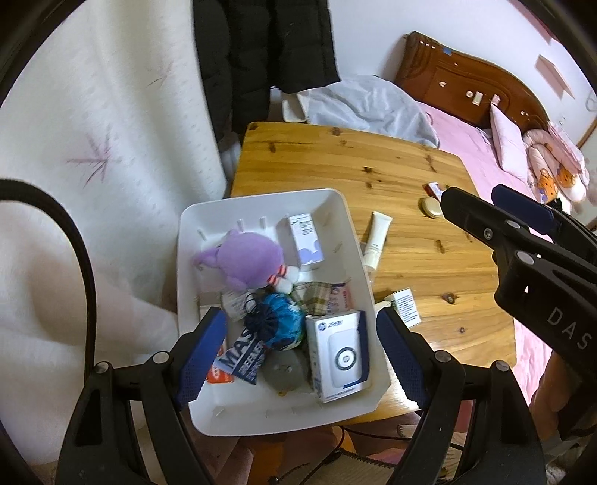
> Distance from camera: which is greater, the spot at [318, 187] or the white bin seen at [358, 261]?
The spot at [318, 187].
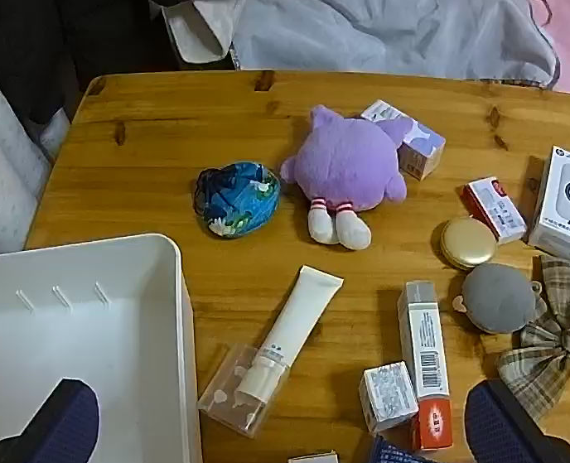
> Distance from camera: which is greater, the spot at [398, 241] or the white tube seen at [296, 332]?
The spot at [398, 241].
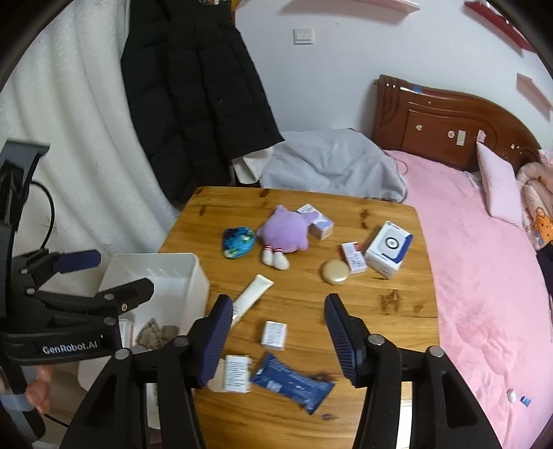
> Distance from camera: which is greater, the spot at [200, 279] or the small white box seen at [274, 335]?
The spot at [200, 279].
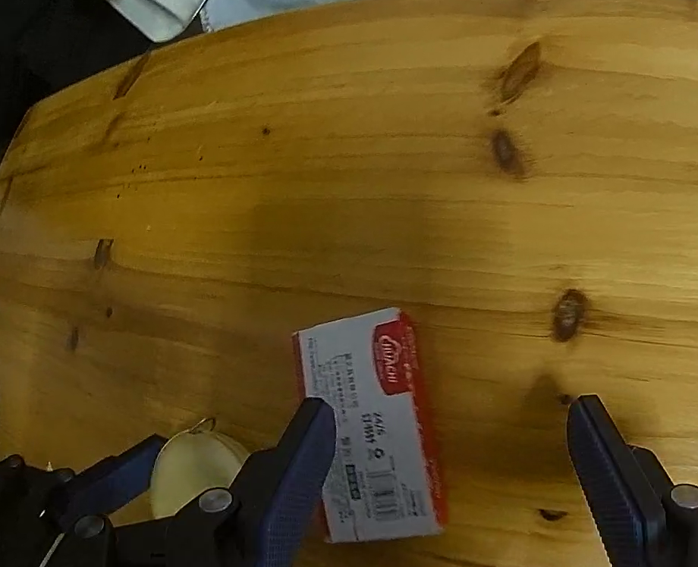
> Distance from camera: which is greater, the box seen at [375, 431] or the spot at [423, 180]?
The spot at [423, 180].
